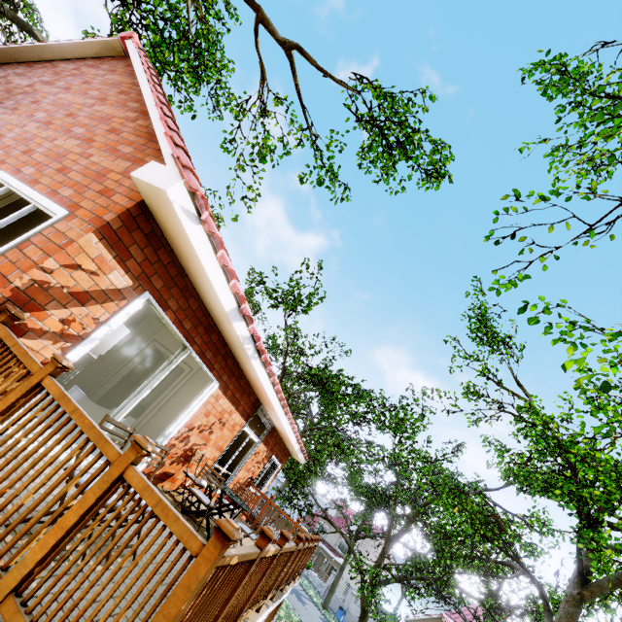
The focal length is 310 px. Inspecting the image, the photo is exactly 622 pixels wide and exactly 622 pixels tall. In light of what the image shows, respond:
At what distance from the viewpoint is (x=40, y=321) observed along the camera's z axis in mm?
3166

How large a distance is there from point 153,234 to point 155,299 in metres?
0.91

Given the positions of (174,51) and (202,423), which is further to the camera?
(174,51)

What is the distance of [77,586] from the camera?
5.42 feet

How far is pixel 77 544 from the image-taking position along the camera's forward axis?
69.5 inches

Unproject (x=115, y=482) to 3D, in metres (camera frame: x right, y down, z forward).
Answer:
(-1.22, 1.07, 1.94)

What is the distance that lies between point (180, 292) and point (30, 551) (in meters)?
3.22

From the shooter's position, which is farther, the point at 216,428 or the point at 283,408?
the point at 283,408

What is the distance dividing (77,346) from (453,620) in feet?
153

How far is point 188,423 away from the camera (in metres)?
6.15

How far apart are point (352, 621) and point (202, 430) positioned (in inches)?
1419

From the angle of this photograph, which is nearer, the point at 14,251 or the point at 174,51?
the point at 14,251

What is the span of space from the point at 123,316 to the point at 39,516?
2.45m

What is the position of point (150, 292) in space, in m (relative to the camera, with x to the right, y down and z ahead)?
(-2.11, -0.25, 4.09)

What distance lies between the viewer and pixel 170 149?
3484 mm

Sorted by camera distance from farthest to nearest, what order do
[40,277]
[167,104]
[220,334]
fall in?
[220,334] → [167,104] → [40,277]

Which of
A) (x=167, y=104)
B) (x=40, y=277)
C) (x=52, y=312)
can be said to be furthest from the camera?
(x=167, y=104)

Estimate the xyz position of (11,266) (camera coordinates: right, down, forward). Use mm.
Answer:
(-2851, -420, 2957)

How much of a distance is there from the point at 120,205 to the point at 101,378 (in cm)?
750

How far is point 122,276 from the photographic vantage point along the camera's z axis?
3.68 meters

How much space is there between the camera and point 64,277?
317 centimetres

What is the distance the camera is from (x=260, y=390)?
24.0 feet

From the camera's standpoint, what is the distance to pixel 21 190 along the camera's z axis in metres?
3.75
